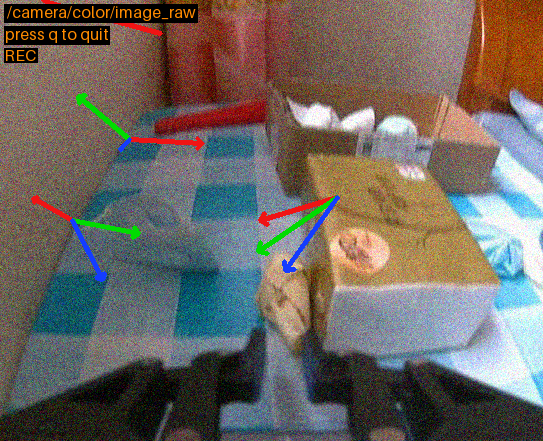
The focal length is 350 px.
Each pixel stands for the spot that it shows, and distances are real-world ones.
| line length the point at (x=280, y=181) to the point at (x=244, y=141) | 0.108 meters |
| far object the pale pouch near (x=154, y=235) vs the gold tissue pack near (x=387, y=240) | the pale pouch |
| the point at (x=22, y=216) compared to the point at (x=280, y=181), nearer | the point at (x=22, y=216) |
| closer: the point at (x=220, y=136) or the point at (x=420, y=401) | the point at (x=420, y=401) |
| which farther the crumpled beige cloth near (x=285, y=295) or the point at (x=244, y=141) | the point at (x=244, y=141) |
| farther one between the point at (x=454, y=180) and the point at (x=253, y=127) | the point at (x=253, y=127) |
